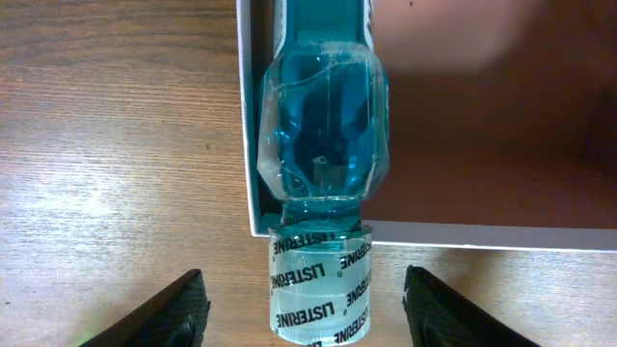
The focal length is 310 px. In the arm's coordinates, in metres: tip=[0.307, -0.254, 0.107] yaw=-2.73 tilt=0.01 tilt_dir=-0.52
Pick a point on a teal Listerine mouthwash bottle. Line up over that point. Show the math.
Teal Listerine mouthwash bottle: at (323, 135)
Going straight down, the gripper lands at: (306, 285)
Offset right in the image ≈ 0.005 m
Offset up in the image ≈ 0.046 m
Image right, in the arm's axes = (cos(yaw), sin(yaw)) = (cos(-2.73), sin(-2.73)) = (-0.916, -0.400)
Image up, in the arm's axes = (-sin(yaw), cos(yaw)) = (0.400, -0.916)
Move = offset right × image right + offset up × image up = 0.005 × (-0.916, -0.400) + 0.046 × (0.400, -0.916) = (0.014, -0.044) m
New position = tip + move = (0.307, -0.254) + (0.014, -0.044) = (0.321, -0.298) m
Distance to move = √(0.014² + (-0.044)²) = 0.046 m
Lined up to begin with (within 0.02 m)? 0.046 ≥ 0.02, so no
